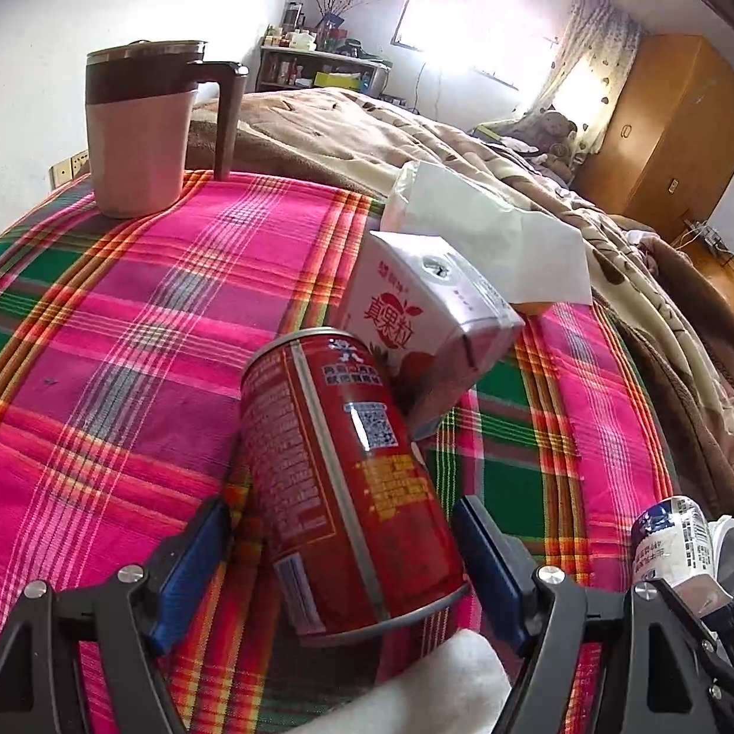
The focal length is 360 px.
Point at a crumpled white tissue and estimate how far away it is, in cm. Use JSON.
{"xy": [404, 706], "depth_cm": 7.8}
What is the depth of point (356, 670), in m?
0.097
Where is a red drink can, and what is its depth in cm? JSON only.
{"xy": [345, 471], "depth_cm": 8.5}
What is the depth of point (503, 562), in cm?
7.6
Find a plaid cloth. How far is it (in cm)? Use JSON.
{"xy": [80, 353], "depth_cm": 13.5}
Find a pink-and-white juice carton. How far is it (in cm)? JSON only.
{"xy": [421, 318], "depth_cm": 9.8}
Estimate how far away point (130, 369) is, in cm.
13.7
